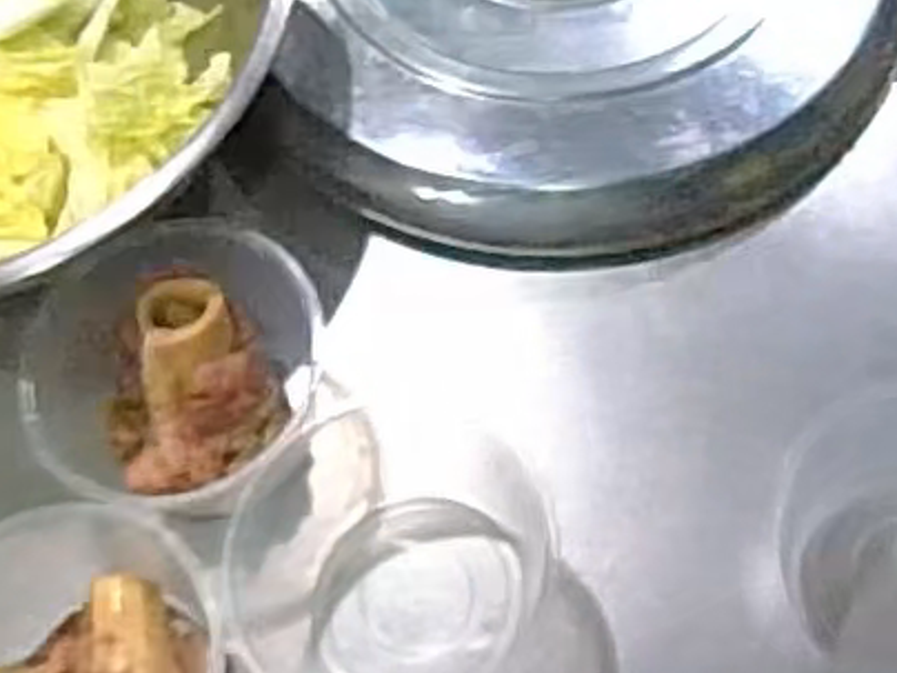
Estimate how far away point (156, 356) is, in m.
0.624
